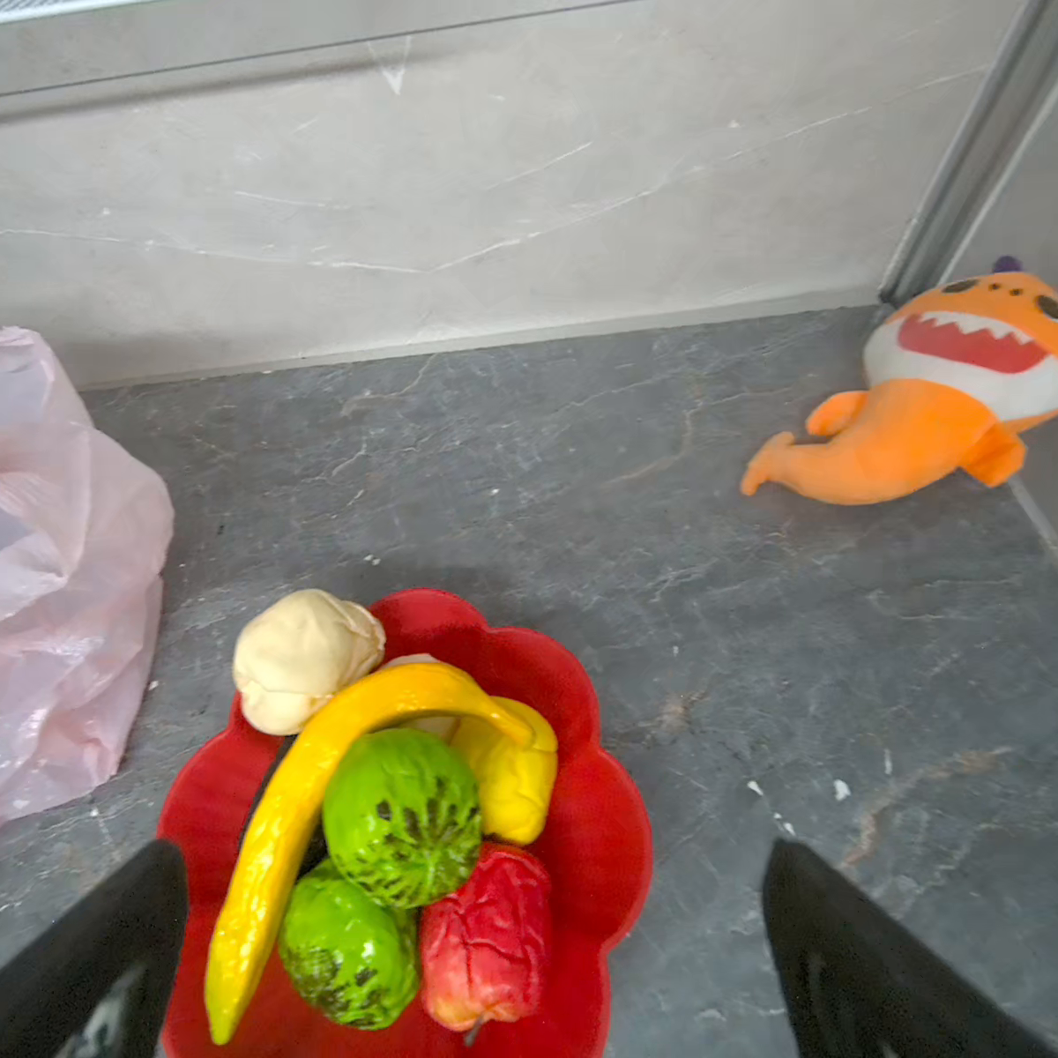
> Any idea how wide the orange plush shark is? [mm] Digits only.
126
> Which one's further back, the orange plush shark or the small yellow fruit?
orange plush shark
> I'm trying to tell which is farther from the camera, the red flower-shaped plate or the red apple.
red flower-shaped plate
